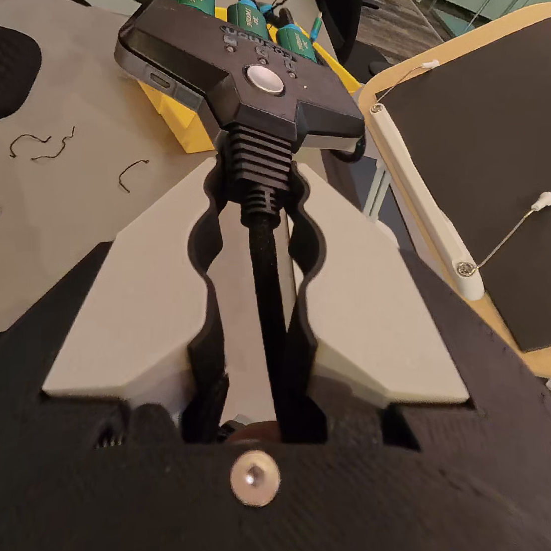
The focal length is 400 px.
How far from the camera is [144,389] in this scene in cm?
6.7

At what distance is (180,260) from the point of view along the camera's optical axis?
8.8cm

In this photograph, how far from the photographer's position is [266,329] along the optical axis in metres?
0.12

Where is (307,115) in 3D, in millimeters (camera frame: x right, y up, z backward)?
(12, 61, -144)

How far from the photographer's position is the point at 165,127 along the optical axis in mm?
512

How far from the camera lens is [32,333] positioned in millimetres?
73

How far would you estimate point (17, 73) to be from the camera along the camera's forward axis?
0.44 metres

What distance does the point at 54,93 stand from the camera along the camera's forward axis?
46.6 centimetres

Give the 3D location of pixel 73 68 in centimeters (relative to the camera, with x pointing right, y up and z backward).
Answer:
(-28.4, 29.1, -50.2)

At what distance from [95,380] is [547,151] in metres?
0.38

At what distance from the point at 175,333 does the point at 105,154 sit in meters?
0.45

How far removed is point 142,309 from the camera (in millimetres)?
78

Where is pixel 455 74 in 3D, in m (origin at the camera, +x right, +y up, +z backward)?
(0.182, 0.207, -0.388)

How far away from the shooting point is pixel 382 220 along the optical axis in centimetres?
59.0
